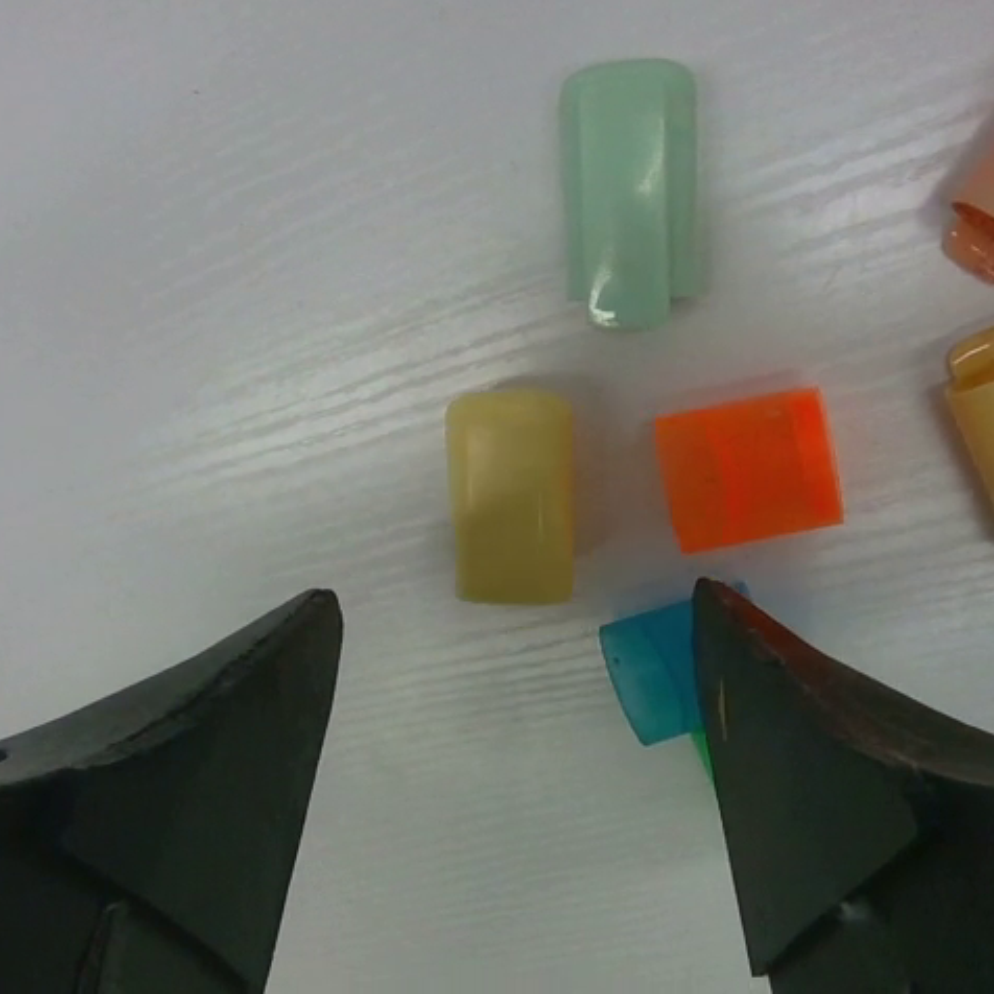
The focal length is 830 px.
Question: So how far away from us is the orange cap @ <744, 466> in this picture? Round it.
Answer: 6 in.

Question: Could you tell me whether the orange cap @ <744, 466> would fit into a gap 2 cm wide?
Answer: No.

